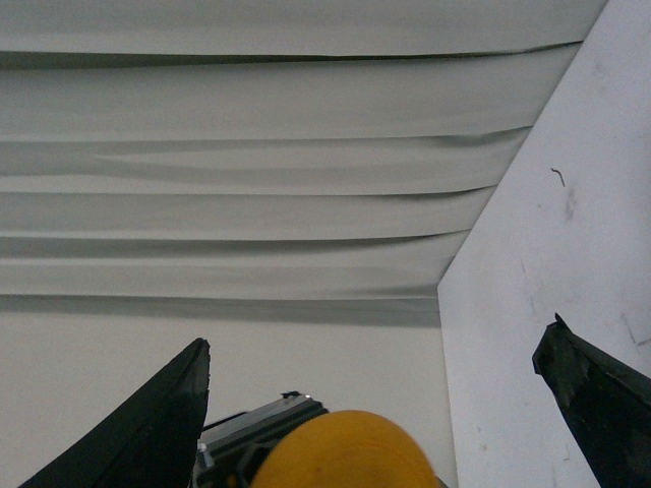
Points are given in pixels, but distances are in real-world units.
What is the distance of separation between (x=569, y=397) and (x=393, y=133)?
1.311ft

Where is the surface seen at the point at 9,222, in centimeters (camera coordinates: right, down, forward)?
(-45.7, -3.9, 57.9)

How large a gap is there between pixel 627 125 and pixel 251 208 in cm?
43.2

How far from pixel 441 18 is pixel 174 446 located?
37.0 cm

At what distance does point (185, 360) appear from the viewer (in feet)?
0.28

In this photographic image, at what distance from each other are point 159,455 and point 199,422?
1.6 centimetres

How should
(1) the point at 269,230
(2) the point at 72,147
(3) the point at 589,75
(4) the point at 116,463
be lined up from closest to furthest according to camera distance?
(4) the point at 116,463
(3) the point at 589,75
(2) the point at 72,147
(1) the point at 269,230

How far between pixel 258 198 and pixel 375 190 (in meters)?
0.16

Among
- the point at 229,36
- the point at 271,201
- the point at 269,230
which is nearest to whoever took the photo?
the point at 229,36

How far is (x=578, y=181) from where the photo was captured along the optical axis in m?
0.40

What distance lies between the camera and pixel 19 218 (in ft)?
1.88

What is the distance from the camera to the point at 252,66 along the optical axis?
0.38 metres

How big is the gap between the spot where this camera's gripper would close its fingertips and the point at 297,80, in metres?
0.34

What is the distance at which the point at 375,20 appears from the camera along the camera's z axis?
337mm

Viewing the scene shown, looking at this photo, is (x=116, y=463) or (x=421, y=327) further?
(x=421, y=327)

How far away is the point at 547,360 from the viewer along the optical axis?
0.10 m

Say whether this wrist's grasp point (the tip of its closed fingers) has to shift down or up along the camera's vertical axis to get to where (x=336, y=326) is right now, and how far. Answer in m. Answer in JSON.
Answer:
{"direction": "down", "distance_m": 0.148}

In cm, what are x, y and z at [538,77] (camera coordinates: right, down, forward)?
(21.8, -17.6, 41.2)

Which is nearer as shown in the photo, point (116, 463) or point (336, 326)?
point (116, 463)

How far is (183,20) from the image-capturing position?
0.32 metres

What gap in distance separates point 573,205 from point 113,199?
552 millimetres

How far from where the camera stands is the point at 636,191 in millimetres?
321

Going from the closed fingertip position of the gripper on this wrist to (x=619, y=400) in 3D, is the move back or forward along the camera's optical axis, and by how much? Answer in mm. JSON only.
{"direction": "back", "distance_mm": 25}

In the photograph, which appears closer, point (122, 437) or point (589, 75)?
point (122, 437)

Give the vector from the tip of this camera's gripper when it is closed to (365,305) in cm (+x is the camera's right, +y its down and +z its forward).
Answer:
(8.0, 10.4, 80.7)

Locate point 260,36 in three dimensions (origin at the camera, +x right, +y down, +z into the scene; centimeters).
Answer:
(-5.6, -18.1, 34.2)

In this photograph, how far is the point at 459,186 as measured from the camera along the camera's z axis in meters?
0.57
